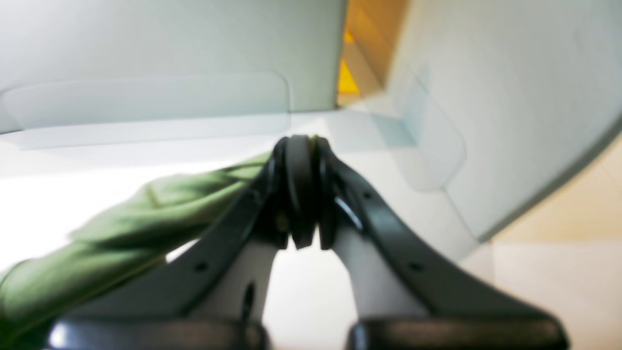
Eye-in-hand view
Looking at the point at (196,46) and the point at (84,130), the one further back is the point at (84,130).
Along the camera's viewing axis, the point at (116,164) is 19 inches out.
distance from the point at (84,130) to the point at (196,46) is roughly 12 inches
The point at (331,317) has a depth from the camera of 13 inches.
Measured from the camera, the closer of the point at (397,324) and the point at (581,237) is the point at (397,324).
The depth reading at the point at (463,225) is 16 inches.
